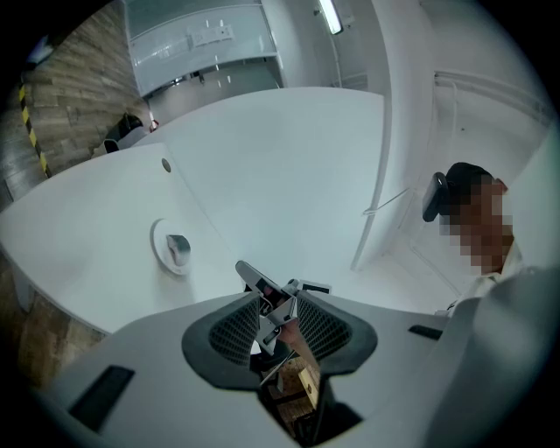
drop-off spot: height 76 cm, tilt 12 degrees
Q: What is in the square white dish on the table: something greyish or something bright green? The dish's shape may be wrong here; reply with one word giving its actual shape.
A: Round
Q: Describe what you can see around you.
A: I'm looking out over a large white table in an indoor room, with my dark, ridged gripper fingers in the foreground. A round white dish with something greyish in it sits on the table, and a person wearing dark headgear is off to the right. Beyond the table there is a wood-look floor with a striped line, along with white walls and a bright ceiling light.
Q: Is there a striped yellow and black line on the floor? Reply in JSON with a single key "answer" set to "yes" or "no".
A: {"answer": "yes"}
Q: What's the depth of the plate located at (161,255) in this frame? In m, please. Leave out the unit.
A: 0.254
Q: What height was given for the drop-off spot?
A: 76 cm
